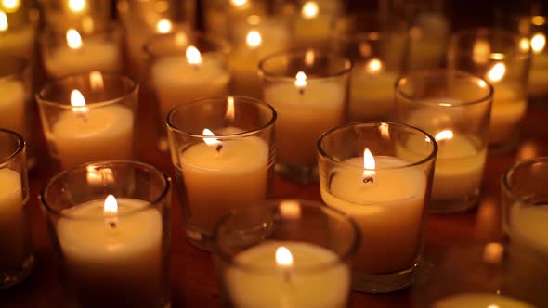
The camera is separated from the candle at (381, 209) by 0.520 metres.
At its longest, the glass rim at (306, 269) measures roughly 0.061 metres.
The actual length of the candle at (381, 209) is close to 0.058 metres.
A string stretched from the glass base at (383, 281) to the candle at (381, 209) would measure 0.037 metres.
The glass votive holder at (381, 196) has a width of 0.050 metres.
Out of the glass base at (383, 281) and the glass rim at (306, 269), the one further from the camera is the glass base.
